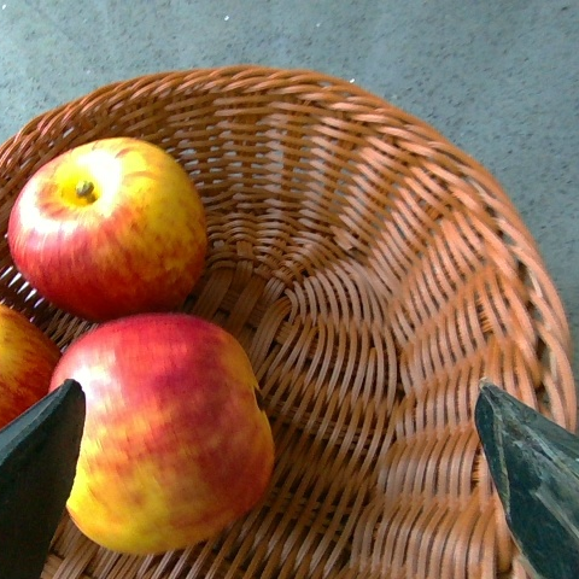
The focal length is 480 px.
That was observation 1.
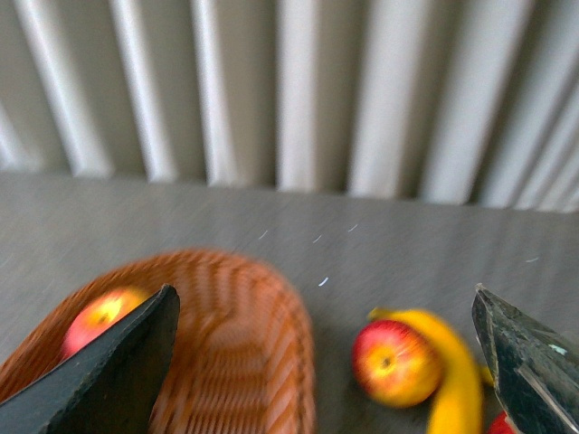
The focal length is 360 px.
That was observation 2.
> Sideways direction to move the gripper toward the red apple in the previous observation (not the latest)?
Left.
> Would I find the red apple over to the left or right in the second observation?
Right.
